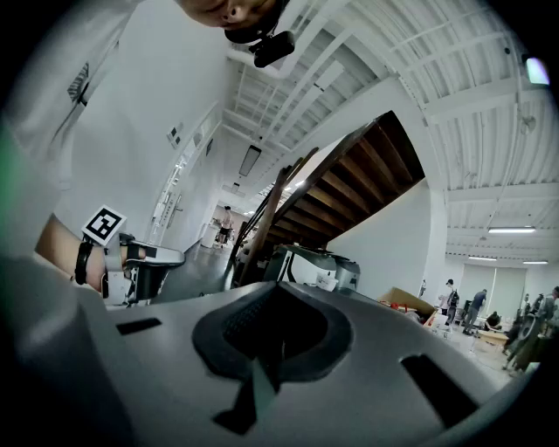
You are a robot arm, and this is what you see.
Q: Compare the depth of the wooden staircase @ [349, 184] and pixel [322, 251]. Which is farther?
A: the wooden staircase @ [349, 184]
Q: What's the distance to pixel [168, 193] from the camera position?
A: approx. 97 cm
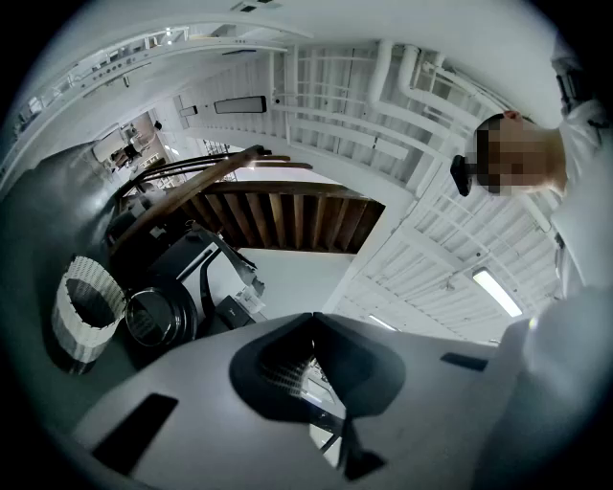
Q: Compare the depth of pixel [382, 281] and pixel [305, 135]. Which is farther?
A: pixel [382, 281]
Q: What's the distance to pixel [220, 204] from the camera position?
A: approx. 175 cm
